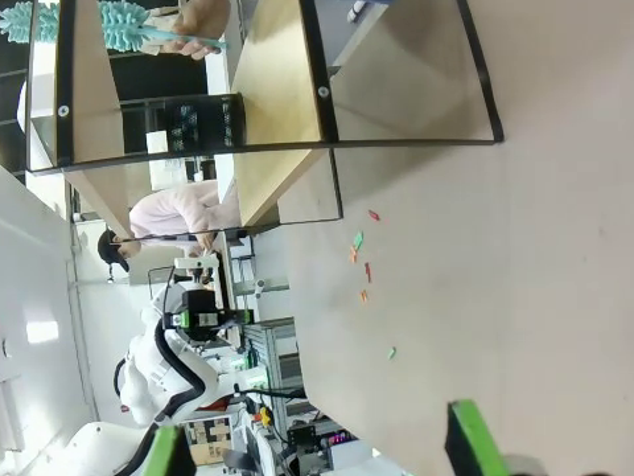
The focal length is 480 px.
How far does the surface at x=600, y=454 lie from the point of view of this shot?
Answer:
12.0 in
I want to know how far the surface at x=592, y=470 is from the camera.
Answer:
12.3 in
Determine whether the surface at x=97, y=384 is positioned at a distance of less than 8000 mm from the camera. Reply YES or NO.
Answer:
YES
